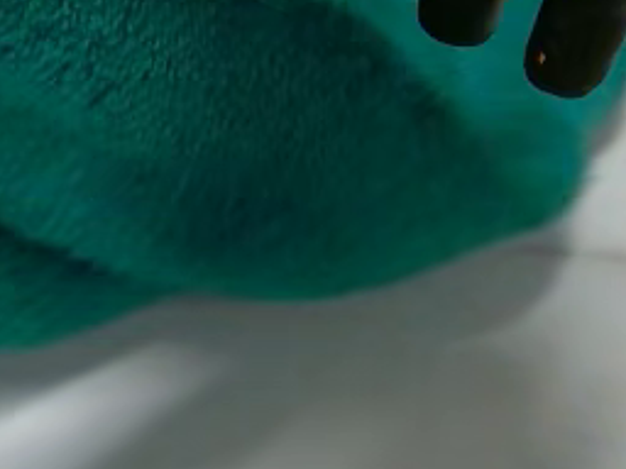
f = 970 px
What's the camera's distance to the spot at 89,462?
roughly 174 mm
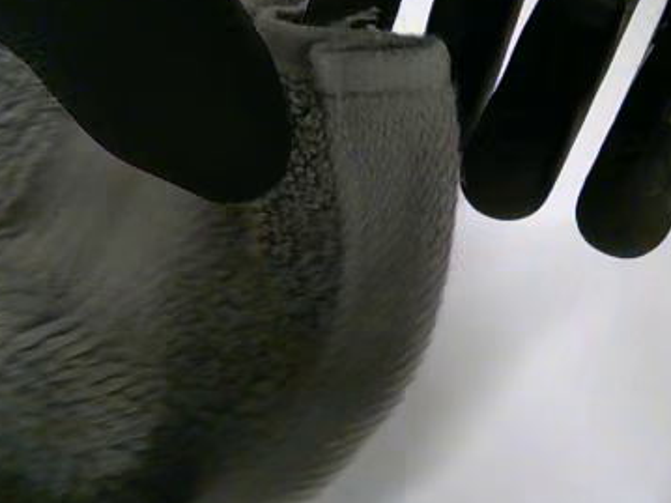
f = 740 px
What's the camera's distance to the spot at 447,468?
roughly 212 mm
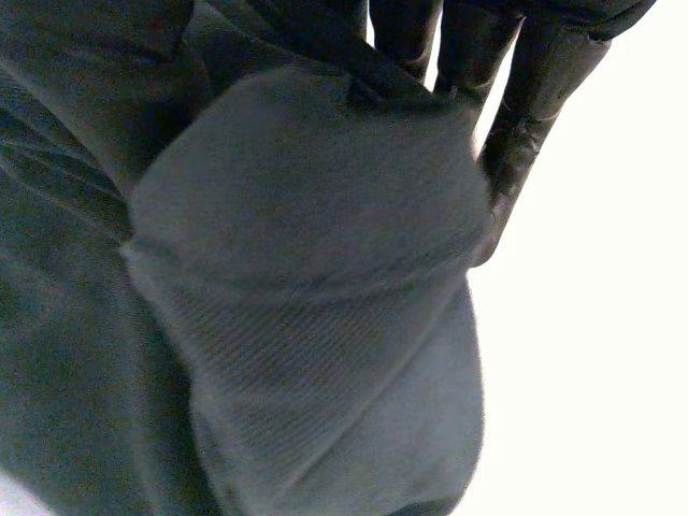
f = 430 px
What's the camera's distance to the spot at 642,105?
roughly 479 mm
